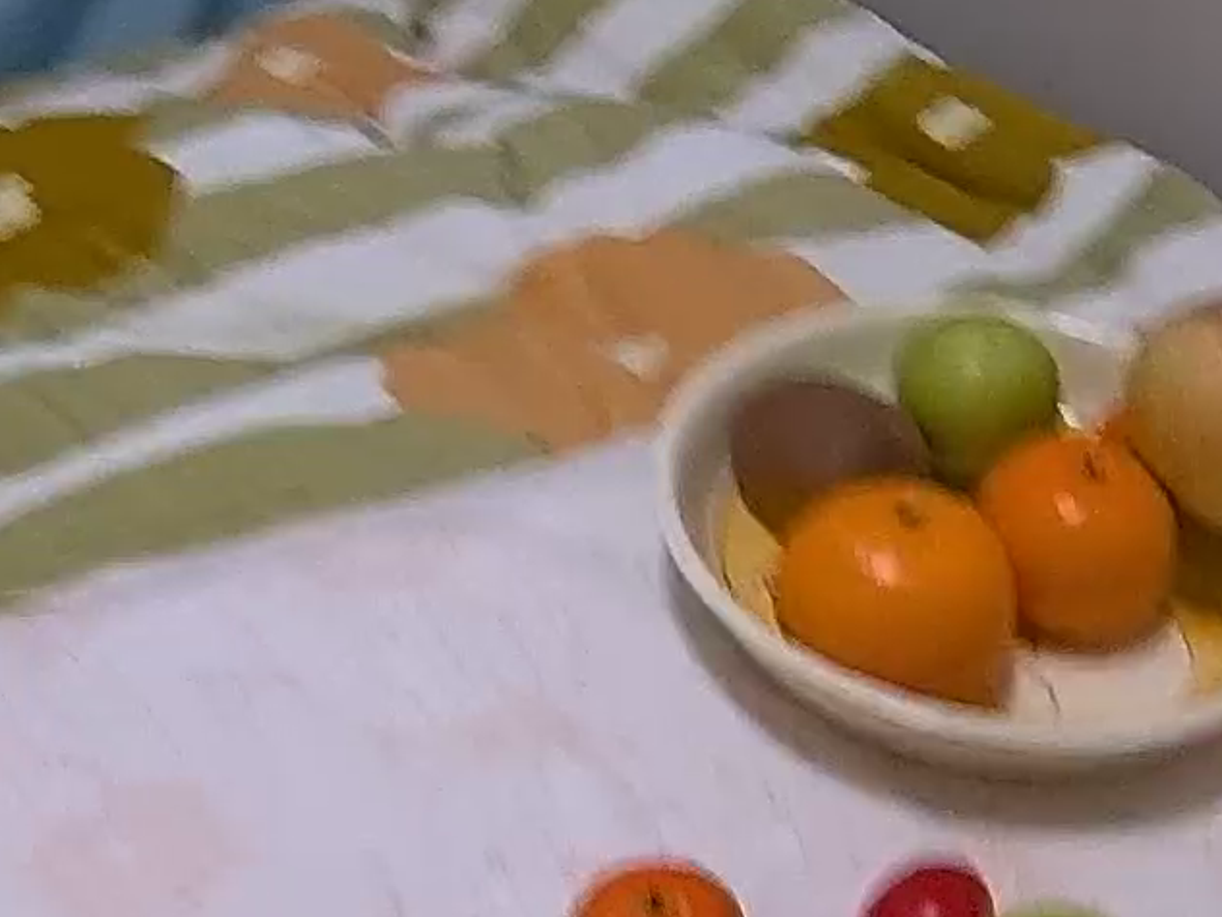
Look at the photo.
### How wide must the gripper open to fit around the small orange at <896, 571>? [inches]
2.3 in.

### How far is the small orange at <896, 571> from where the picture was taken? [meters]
0.329 m.

